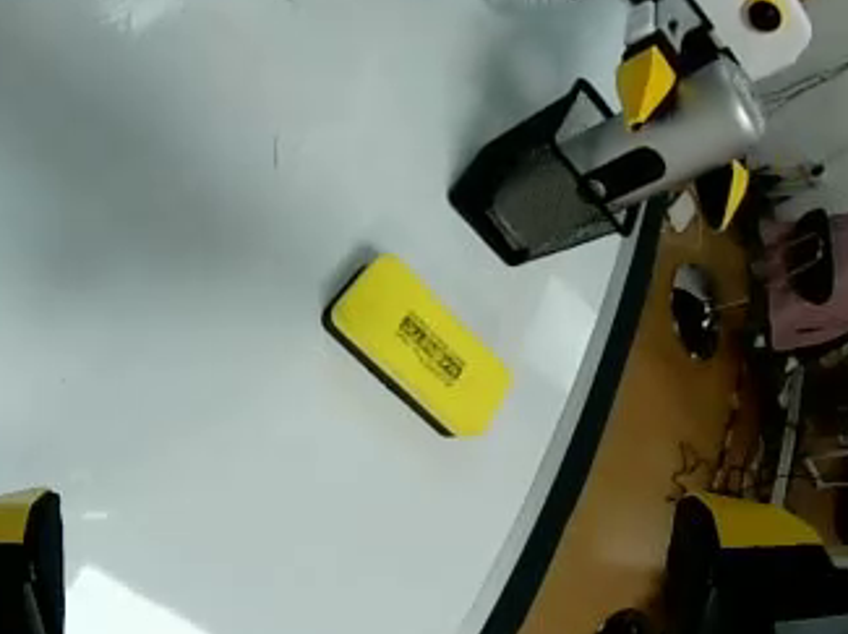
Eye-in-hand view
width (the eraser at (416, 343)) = 5.5cm
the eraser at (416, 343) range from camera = 29.5cm
